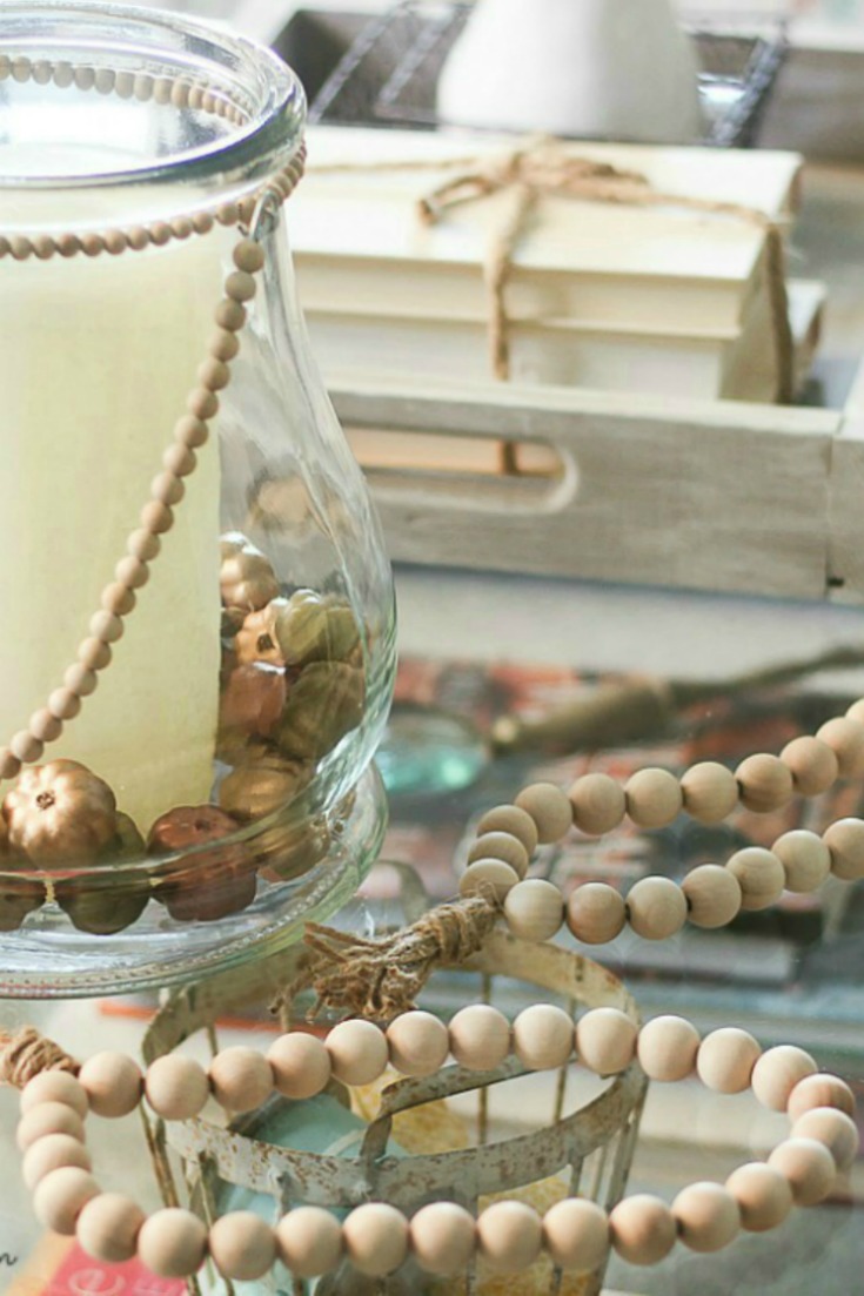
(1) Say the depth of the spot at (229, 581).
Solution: roughly 941 mm
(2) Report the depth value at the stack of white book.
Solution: roughly 1188 mm
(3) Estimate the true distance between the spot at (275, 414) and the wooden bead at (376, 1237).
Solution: roughly 252 mm
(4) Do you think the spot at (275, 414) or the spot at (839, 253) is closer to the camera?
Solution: the spot at (275, 414)
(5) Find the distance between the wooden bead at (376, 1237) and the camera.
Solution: roughly 819 mm
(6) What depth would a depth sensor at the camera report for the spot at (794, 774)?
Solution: roughly 1019 mm
